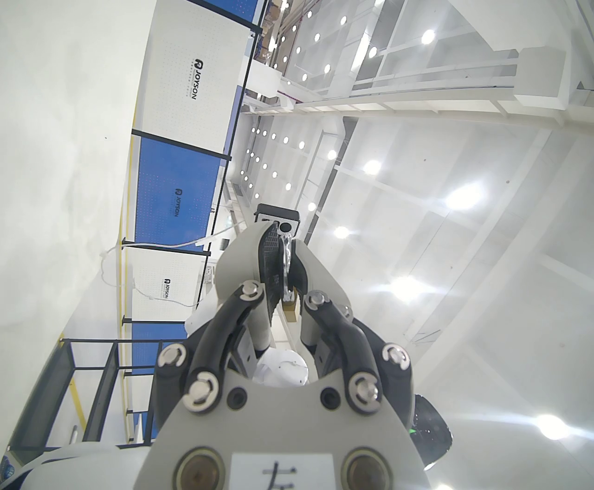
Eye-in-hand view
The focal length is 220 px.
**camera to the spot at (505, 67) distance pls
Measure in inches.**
It's about 176.4 in away.

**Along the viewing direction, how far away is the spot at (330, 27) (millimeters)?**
Estimated at 9612 mm.

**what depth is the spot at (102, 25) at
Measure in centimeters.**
Maybe 22.5 cm.

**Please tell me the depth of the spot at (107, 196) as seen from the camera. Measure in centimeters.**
It's 41.2 cm away.

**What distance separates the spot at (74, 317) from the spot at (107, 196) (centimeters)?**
Estimated: 218.3 cm.

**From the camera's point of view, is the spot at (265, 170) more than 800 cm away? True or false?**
true

